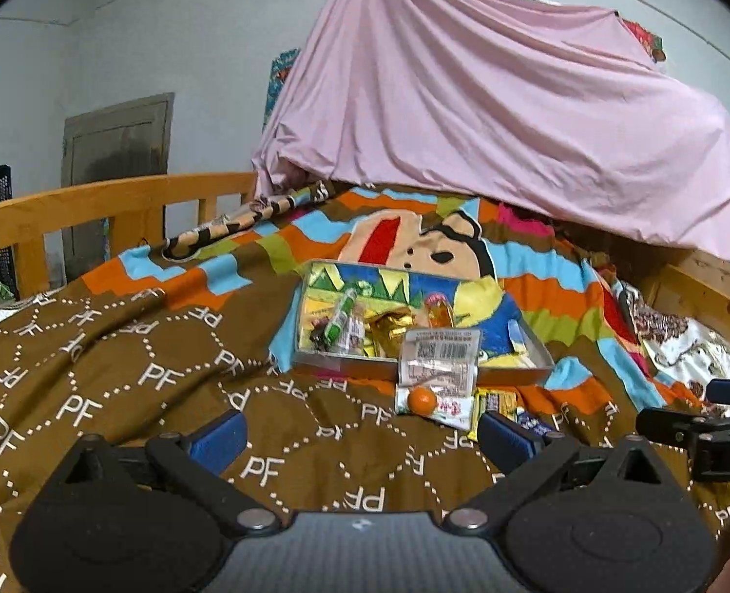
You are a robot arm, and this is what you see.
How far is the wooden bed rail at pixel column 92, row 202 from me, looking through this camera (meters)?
It's about 0.396 meters away.
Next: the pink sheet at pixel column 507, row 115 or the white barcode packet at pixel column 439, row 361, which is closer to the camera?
Closer: the white barcode packet
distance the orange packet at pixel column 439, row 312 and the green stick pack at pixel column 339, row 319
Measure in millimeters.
About 157 millimeters, straight-line.
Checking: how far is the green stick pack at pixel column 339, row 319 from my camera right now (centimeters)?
That's 42.1 centimeters.
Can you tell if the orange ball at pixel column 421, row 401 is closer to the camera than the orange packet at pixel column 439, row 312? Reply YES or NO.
YES
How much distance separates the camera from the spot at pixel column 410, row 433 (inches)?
The camera is 12.3 inches from the spot at pixel column 410, row 433.
